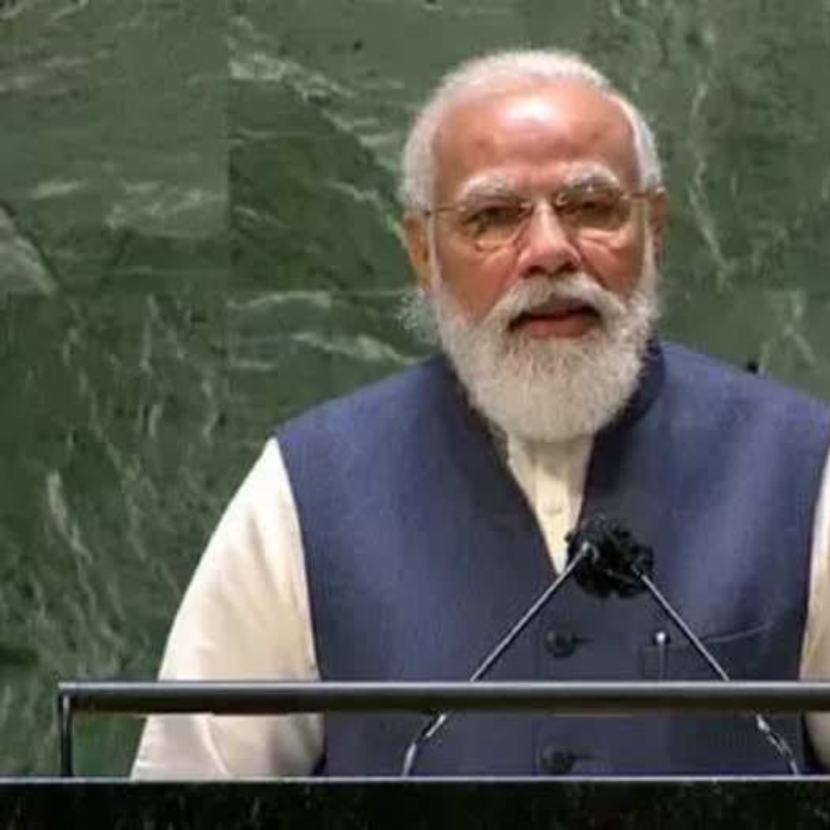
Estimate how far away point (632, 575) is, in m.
4.984
